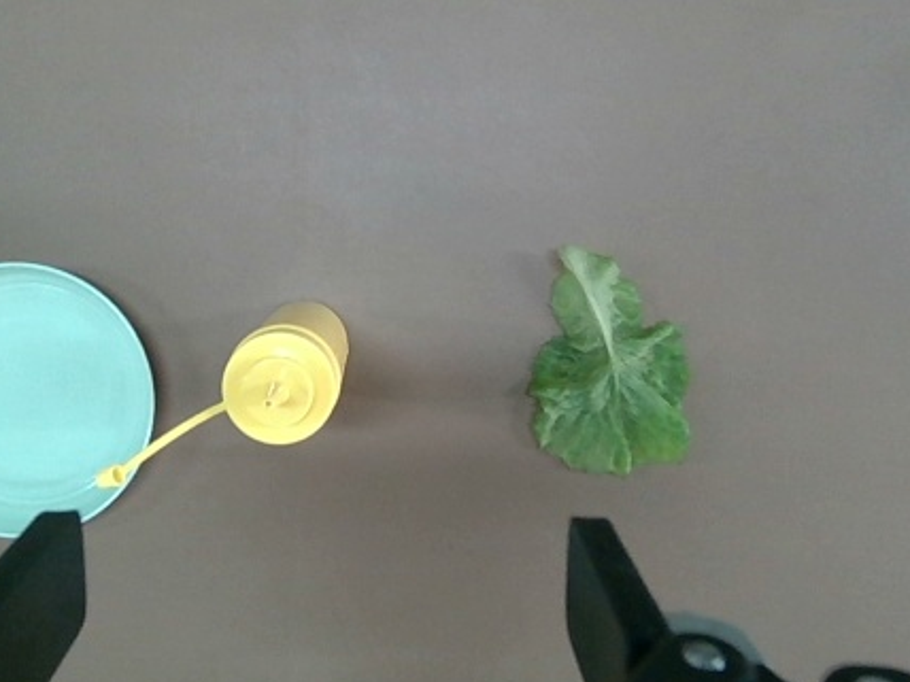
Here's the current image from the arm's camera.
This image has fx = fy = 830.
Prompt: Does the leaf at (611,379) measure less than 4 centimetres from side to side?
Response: No.

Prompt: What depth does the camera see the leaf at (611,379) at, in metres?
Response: 0.586

